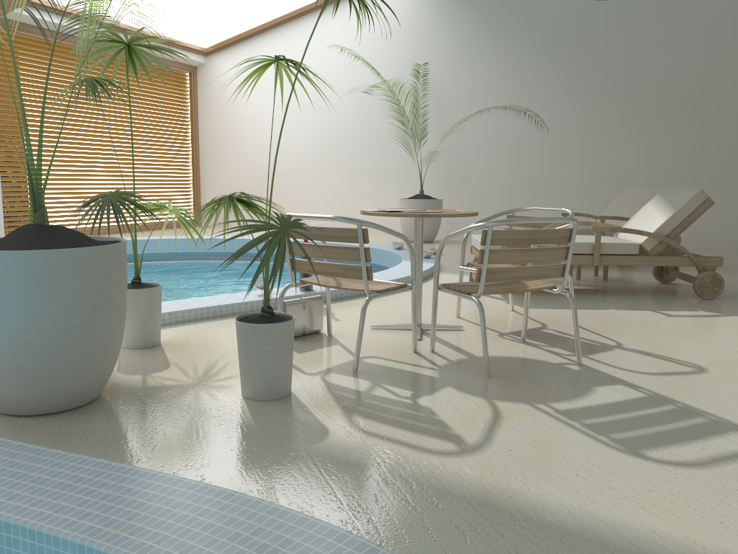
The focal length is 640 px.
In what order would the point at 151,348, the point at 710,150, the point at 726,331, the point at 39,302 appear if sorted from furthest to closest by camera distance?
1. the point at 710,150
2. the point at 726,331
3. the point at 151,348
4. the point at 39,302

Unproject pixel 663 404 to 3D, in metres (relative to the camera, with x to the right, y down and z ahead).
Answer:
(1.21, 0.52, 2.62)

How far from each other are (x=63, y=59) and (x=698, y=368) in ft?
32.2

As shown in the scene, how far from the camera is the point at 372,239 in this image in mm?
10068

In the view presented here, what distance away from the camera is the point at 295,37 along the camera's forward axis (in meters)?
11.1

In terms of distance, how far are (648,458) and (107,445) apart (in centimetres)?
181

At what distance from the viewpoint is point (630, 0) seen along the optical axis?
8909mm

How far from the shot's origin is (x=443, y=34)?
10.0 meters

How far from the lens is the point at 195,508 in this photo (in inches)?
62.8

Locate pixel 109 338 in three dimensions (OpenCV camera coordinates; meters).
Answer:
(-1.01, 0.24, 2.50)

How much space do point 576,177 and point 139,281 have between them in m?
7.60

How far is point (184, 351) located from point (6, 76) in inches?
296

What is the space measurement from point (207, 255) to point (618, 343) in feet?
22.4

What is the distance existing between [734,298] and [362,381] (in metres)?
3.68

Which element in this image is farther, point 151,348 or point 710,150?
point 710,150

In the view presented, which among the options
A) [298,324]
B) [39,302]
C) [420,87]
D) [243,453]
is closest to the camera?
[243,453]

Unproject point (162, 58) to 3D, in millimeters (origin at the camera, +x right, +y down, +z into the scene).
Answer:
(-3620, -3834, 11204)

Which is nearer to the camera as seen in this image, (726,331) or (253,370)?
(253,370)

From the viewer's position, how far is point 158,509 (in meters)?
1.59

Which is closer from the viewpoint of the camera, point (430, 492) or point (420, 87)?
point (430, 492)

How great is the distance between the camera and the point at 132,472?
1792 mm

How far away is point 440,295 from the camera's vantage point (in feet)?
16.7

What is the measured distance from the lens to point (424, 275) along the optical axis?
5.92 metres
